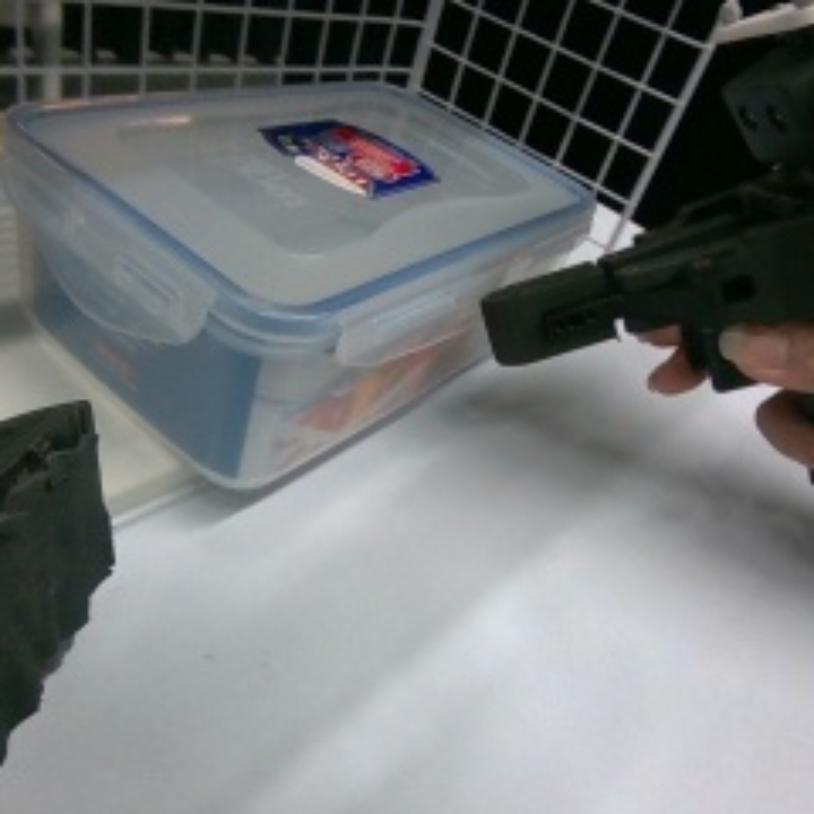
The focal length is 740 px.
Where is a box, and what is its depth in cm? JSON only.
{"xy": [289, 269], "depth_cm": 19.8}
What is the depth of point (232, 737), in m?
0.17
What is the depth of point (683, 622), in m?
0.25
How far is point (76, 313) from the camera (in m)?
0.23
